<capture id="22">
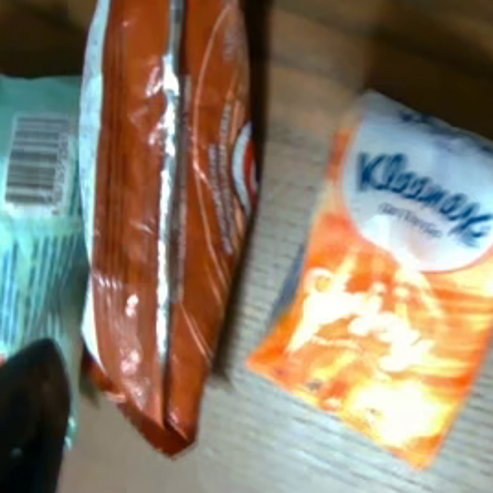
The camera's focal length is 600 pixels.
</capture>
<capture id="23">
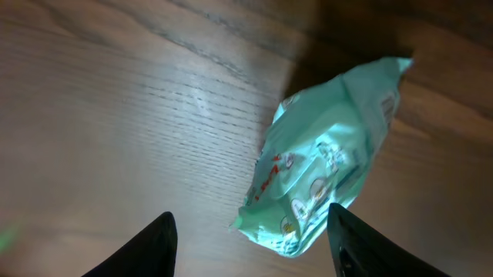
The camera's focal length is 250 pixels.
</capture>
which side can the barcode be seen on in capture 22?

left

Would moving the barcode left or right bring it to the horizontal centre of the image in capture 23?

left

